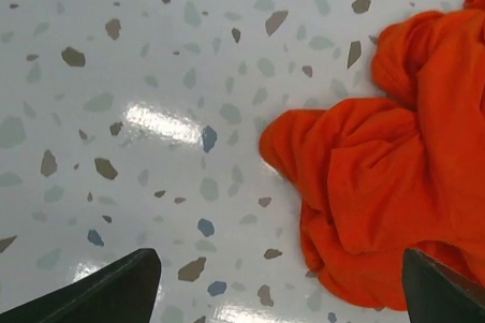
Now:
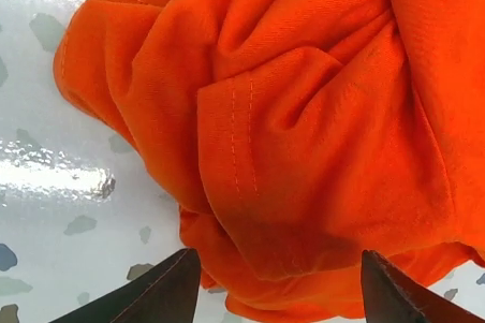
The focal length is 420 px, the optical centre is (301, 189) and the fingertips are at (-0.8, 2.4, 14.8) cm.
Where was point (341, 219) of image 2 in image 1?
[391, 218]
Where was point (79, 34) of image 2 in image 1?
[281, 124]
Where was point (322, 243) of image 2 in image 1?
[381, 229]
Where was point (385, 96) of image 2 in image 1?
[415, 163]
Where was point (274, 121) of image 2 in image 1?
[363, 165]
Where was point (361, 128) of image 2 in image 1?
[403, 175]
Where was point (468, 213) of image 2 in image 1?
[457, 227]
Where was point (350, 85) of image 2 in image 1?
[398, 156]
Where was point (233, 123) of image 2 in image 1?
[345, 164]
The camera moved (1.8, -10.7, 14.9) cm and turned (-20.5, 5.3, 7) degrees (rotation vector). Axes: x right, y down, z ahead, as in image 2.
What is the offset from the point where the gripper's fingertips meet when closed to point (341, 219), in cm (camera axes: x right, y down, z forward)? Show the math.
In image 1: (391, 218)
Lens distortion: small
Without the rotation = (391, 218) rotated by (20.5, -5.3, -7) degrees = (347, 56)
Parallax in y = 56 - 219 = -163 px
Pixels from centre = 56 - 189 = -133 px
Depth = (focal length * move down - pixels from centre * move ahead) / parallax = (420 * (-10.7) - (-133) * 14.9) / (-163) = (-4494 - (-1981.7)) / (-163) = -2512.3 / (-163) = 15.4 cm
Right of the camera = (x - centre x) * depth / focal length = (341 - 301) * 15.4 / 420 = 1.5 cm
Down from the camera = (y - centre y) * depth / focal length = (219 - 189) * 15.4 / 420 = 1.1 cm
Offset = (right, down, depth) - fingertips = (1.5, 1.1, 15.4) - (-0.8, 2.4, 14.8) = (2.3, -1.3, 0.6) cm
Between the fingers? maybe
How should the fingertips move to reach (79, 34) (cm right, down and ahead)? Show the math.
In image 1: (281, 124)
Lens distortion: small
Without the rotation = (281, 124) rotated by (20.5, -5.3, -7) degrees = (217, -42)
Parallax in x = 217 - 79 = 138 px
Pixels from centre = 217 - 301 = -84 px
Depth = (focal length * move right - pixels from centre * move ahead) / parallax = (420 * 1.8 - (-84) * 14.9) / 138 = (756 - (-1251.6)) / 138 = 2007.6 / 138 = 14.5 cm
Right of the camera = (x - centre x) * depth / focal length = (79 - 301) * 14.5 / 420 = -7.7 cm
Down from the camera = (y - centre y) * depth / focal length = (34 - 189) * 14.5 / 420 = -5.4 cm
Offset = (right, down, depth) - fingertips = (-7.7, -5.4, 14.5) - (-0.8, 2.4, 14.8) = (-6.9, -7.8, -0.3) cm
Between the fingers? no
